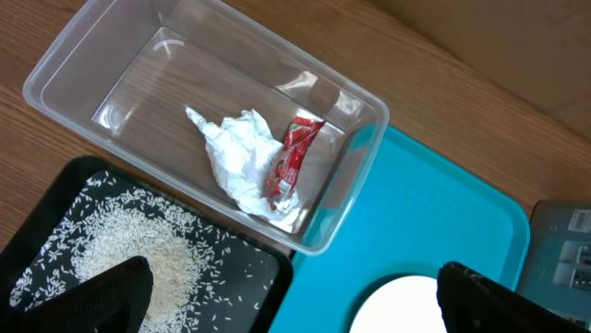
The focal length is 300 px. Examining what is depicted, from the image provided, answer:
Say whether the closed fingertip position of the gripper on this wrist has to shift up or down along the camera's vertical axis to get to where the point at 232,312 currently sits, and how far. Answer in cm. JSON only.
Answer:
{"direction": "down", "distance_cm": 13.8}

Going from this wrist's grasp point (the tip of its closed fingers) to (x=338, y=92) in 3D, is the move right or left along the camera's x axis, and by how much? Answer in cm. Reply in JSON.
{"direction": "right", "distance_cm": 4.8}

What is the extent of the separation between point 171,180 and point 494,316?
27.5cm

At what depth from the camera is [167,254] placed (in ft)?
1.15

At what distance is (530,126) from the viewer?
49.5 centimetres

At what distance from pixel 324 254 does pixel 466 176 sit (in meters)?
0.24

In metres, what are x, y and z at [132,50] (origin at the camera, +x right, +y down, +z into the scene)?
(-0.201, -0.143, 0.363)

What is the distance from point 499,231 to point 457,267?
1.464 feet

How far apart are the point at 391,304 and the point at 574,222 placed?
0.28m

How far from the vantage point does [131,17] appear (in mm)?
332

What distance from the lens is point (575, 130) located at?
1.657 ft

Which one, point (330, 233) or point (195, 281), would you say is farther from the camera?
point (195, 281)

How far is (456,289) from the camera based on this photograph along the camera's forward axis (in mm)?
85

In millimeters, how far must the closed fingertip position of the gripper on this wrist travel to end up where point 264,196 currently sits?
262

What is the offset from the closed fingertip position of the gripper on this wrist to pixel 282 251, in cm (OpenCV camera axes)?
(-1.8, 7.1, 28.3)

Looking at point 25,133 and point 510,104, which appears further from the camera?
point 510,104

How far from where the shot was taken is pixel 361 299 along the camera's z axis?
0.39 meters

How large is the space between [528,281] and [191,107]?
520 millimetres

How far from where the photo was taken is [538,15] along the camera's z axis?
1.196 ft

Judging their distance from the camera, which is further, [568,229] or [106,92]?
[568,229]

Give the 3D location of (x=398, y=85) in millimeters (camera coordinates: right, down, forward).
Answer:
(154, -124, 454)

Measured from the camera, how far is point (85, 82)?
0.32 meters

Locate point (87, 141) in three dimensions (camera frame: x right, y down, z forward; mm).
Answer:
(-249, -30, 352)

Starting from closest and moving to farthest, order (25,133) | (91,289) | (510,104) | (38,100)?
(91,289) < (38,100) < (25,133) < (510,104)

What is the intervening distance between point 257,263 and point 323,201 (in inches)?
4.40

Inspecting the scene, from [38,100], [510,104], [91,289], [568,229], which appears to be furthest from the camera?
[510,104]

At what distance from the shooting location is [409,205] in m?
0.42
